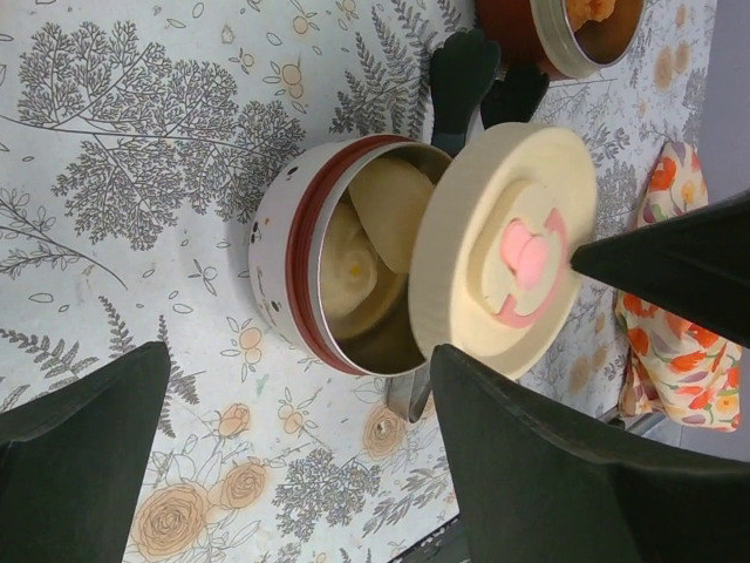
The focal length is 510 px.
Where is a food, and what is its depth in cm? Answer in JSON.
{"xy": [389, 188], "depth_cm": 23.3}
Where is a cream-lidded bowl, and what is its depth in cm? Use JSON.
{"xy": [489, 286], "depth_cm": 20.2}
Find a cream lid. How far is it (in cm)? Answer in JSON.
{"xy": [520, 173], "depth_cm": 20.0}
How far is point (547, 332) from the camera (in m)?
0.250
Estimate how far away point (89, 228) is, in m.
0.204
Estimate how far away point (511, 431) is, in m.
0.091
